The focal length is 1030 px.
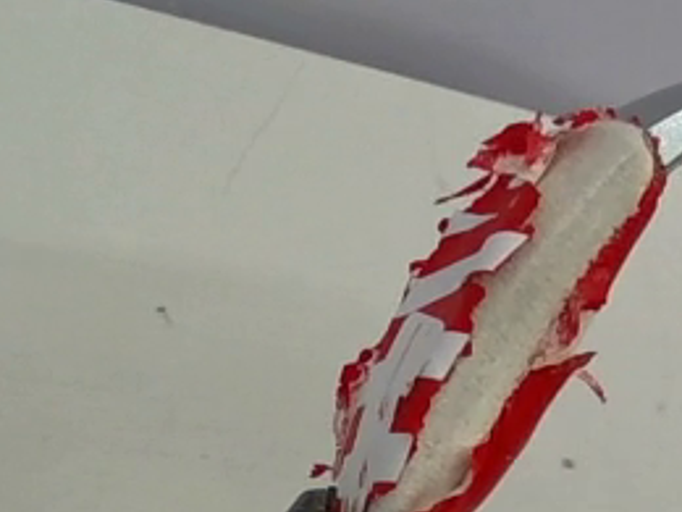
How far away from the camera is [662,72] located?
1.928 ft

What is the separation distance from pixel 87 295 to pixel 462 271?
13.92 inches

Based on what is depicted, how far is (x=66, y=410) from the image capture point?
419 mm

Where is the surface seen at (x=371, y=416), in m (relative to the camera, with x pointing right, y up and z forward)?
(0.004, -0.018, 0.116)

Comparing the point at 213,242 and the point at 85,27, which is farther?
the point at 85,27

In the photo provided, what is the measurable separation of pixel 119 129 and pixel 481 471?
1.355 ft

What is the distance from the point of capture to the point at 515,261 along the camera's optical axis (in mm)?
112

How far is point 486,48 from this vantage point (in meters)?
0.57

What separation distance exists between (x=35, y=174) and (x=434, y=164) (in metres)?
0.20

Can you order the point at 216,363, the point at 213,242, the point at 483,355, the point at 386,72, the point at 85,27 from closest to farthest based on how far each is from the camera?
the point at 483,355 < the point at 216,363 < the point at 213,242 < the point at 85,27 < the point at 386,72

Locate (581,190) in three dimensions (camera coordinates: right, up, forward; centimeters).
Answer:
(2.7, 0.7, 11.4)

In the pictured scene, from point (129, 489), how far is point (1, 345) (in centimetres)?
7.8

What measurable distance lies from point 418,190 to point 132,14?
0.17 meters

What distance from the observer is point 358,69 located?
571 mm

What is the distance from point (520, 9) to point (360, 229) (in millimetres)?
144

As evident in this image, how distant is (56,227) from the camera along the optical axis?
460mm

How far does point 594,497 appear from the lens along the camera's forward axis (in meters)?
0.49

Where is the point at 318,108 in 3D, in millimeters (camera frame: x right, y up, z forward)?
(-10, 74, 548)

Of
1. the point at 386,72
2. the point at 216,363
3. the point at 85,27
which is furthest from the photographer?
the point at 386,72

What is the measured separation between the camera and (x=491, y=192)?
4.81 inches

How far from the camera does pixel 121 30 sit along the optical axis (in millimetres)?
527

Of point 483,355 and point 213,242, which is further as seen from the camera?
point 213,242
